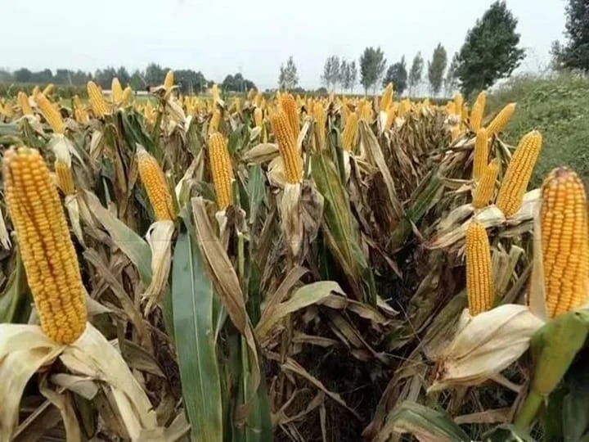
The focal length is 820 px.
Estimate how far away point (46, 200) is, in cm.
96.7
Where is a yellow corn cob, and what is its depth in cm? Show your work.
Pixel: (564, 241)
Endpoints: (563, 168), (564, 312)
Size in pixels = sqrt((564 - 563)**2 + (312 - 168)**2) = 144 px
True size ~ 17.0 cm
Distance = focal length * true size / size in pixels = 820 * 17.0 / 144 = 96.8 cm
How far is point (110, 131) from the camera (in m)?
1.097
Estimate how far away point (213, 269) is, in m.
0.988
